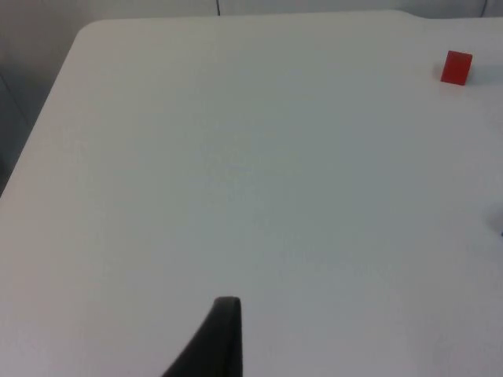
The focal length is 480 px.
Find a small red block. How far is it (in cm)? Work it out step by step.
Location: (458, 62)
Endpoints: (445, 65), (468, 70)
Apparent size = √((468 - 445)² + (70 - 65)²) = 24 px
True size ≈ 2.9 cm
Depth = focal length · true size / apparent size = 480 · 2.9 / 24 = 58.0 cm
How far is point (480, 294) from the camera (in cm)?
42.8
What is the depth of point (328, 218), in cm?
48.6
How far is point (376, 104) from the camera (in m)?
0.592
